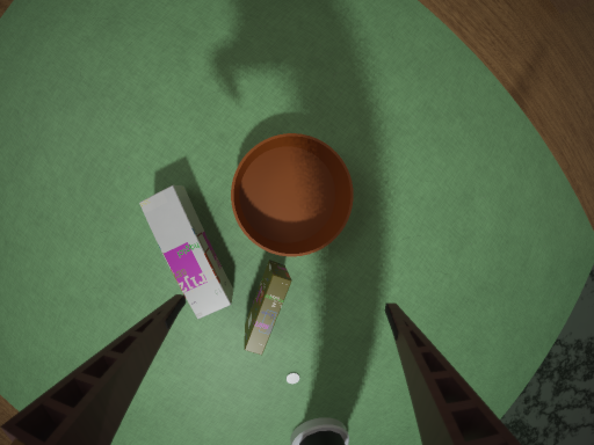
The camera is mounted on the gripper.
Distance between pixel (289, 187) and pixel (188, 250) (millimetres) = 133
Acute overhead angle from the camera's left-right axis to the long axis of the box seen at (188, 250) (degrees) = 66
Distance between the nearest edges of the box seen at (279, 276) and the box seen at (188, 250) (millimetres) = 27
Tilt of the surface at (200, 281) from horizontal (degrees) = 0
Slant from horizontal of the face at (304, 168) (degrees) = 0
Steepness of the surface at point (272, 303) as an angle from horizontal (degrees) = 0
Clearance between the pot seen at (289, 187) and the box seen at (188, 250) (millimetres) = 43
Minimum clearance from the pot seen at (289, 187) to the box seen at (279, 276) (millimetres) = 17
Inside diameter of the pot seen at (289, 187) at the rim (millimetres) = 119
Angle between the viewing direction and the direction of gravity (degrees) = 10
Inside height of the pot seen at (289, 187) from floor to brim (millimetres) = 45
